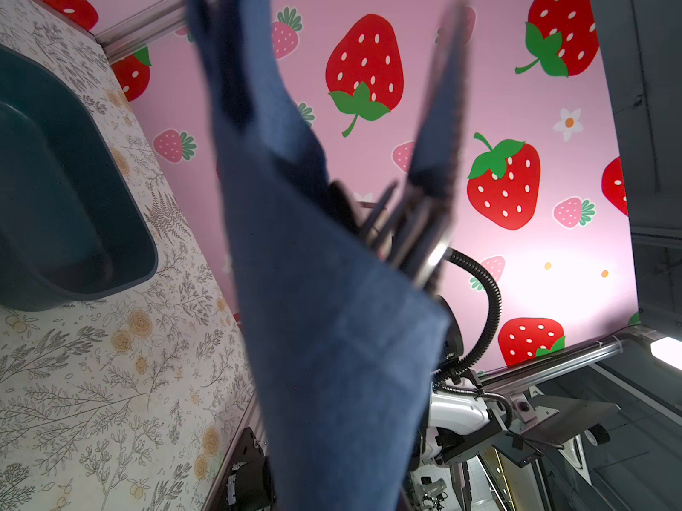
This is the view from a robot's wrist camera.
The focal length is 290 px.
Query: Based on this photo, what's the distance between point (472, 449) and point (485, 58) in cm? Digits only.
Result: 68.6
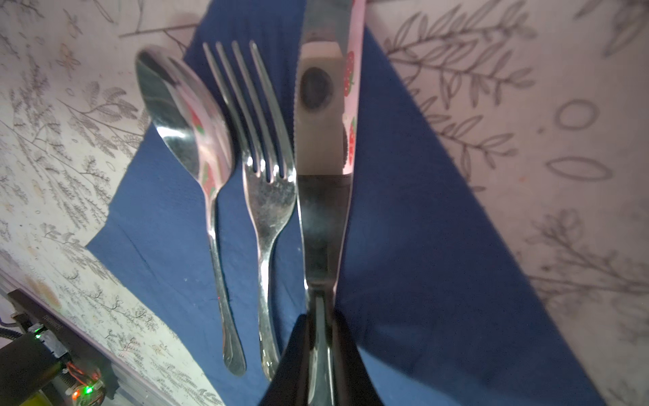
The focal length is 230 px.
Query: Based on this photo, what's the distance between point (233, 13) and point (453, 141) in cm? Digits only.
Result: 7.1
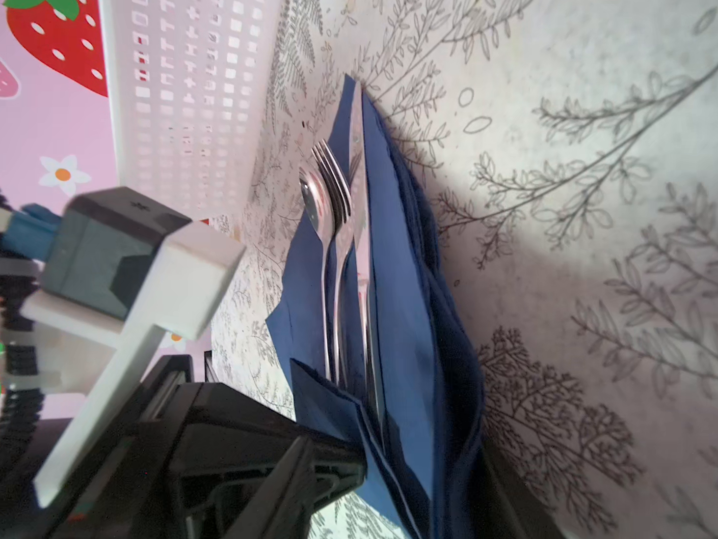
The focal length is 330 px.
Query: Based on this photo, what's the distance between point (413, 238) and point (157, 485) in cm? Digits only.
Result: 11.6
